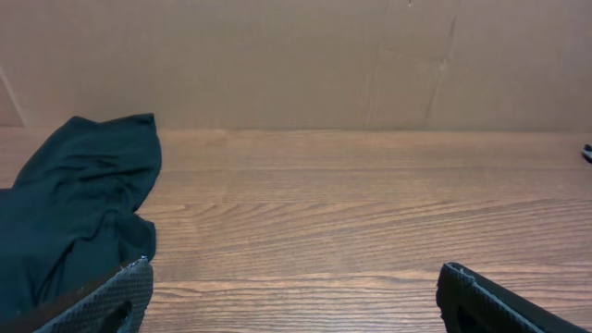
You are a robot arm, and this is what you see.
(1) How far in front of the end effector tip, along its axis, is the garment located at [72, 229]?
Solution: The garment located at [72, 229]: 6.5 inches.
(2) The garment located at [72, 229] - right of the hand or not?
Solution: no
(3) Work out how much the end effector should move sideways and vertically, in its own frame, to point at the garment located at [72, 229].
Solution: Shift 8.7 inches to the left and 4.4 inches down.
